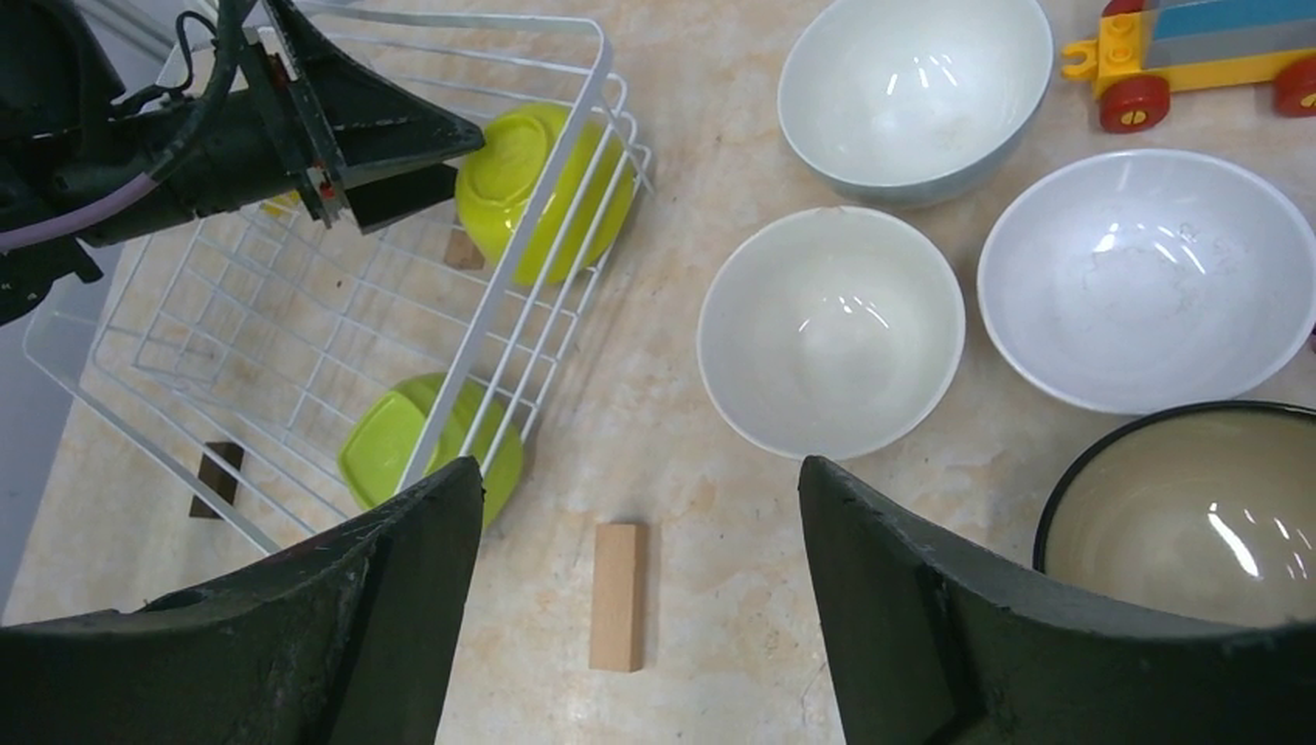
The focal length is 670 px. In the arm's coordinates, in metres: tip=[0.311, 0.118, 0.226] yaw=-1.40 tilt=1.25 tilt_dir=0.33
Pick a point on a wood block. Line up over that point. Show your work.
Wood block: at (616, 595)
Going straight down, the gripper lands at: (827, 551)
Offset right in the image ≈ -0.109 m
Offset up in the image ≈ -0.020 m
Image right, in the arm's axes = (cos(yaw), sin(yaw)) = (cos(-1.40), sin(-1.40)) = (0.170, -0.985)
Image up, in the arm's axes = (-sin(yaw), cos(yaw)) = (0.985, 0.170)
Move = offset right × image right + offset up × image up = -0.109 × (0.170, -0.985) + (-0.020) × (0.985, 0.170) = (-0.038, 0.104) m
New position = tip + move = (0.311, 0.118) + (-0.038, 0.104) = (0.273, 0.222) m
Length of the move = √((-0.038)² + 0.104²) = 0.111 m
Lined up to begin with (within 0.02 m)? 0.111 ≥ 0.02, so no
